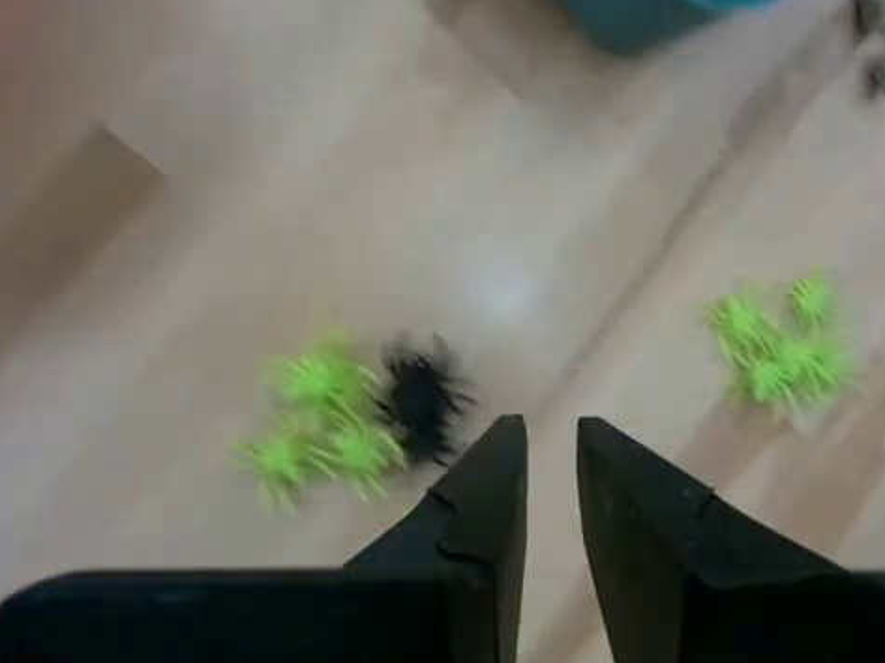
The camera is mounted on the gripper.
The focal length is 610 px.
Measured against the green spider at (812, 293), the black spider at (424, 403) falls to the left in the image.
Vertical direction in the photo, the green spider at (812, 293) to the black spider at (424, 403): down.
